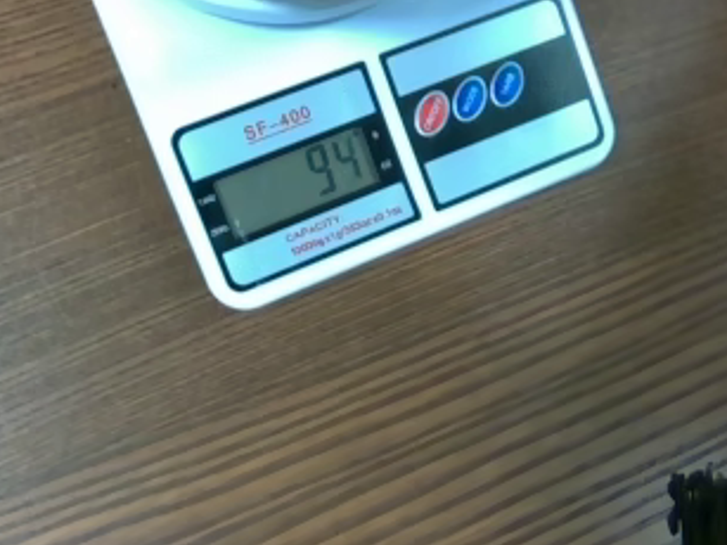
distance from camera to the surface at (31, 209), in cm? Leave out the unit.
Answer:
25.1
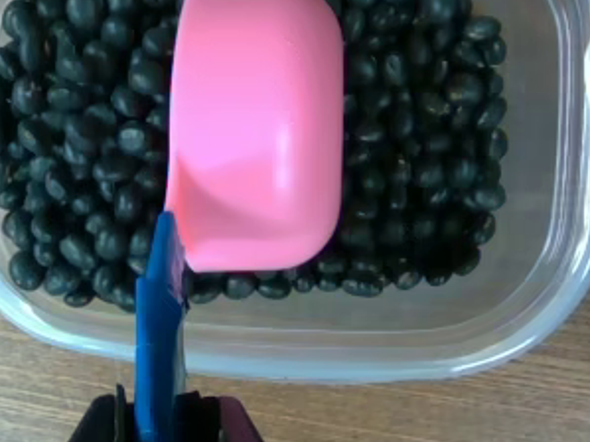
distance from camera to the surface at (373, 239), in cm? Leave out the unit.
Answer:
19.5
